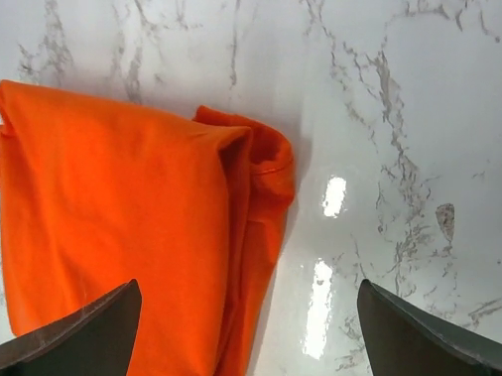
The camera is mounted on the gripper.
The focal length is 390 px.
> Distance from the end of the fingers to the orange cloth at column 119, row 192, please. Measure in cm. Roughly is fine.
10 centimetres.
